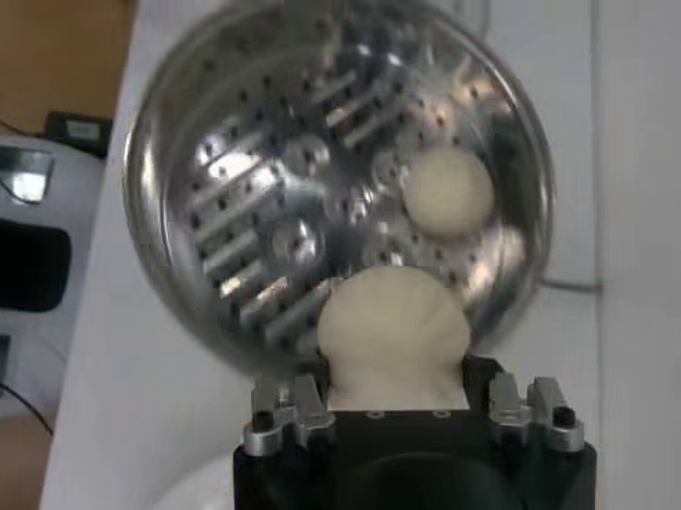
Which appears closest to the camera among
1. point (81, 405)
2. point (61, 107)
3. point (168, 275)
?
point (168, 275)

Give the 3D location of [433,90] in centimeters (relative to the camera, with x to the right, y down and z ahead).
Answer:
(8.2, -14.5, 40.0)

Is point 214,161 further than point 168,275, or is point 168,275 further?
point 214,161

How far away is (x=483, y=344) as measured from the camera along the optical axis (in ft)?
1.00

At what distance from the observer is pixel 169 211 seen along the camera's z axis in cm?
35.0

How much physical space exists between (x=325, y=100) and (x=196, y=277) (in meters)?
0.18

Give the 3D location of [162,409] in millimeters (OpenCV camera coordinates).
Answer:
(-179, 157, 475)

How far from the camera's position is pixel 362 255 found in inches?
14.80

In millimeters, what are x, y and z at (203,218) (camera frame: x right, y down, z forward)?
(-105, -28, 364)

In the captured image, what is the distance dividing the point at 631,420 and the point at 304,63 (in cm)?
49.3

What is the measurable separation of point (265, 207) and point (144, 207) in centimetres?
9.4

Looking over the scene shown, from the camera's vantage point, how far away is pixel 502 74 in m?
0.34

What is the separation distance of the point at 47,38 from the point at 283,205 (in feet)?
4.25

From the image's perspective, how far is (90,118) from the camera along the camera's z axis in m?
1.21

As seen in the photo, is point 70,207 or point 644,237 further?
point 70,207

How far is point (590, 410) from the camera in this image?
509 mm

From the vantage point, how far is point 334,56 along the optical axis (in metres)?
0.40

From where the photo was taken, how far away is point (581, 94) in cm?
59.6

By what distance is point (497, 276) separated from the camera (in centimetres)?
35.0

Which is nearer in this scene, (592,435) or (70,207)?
(592,435)

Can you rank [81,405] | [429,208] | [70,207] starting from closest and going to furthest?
1. [429,208]
2. [81,405]
3. [70,207]

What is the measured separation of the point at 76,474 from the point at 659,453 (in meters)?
0.57

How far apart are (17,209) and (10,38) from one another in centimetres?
59.4
